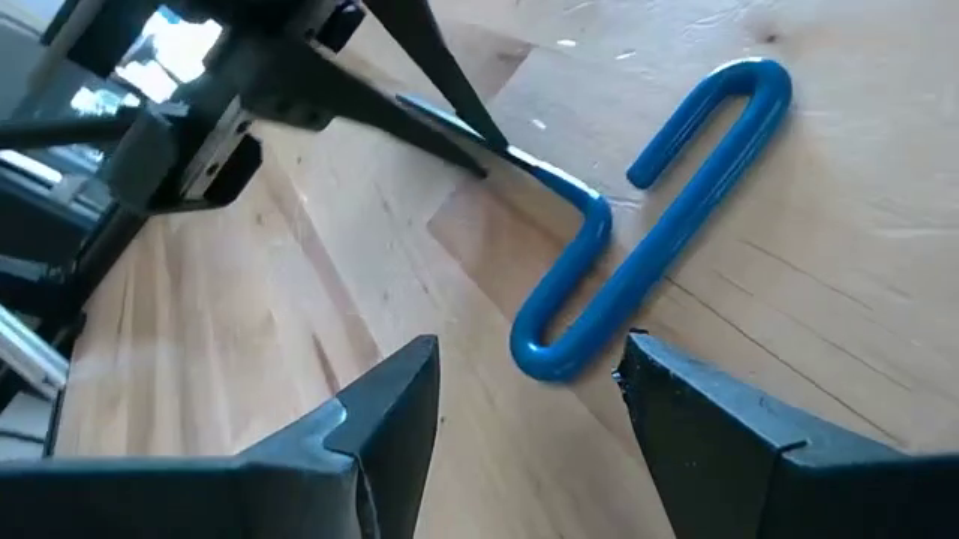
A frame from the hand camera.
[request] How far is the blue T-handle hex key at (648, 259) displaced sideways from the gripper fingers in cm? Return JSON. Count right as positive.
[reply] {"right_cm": 2.3}
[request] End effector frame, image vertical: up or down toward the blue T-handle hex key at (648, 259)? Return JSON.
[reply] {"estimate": "up"}
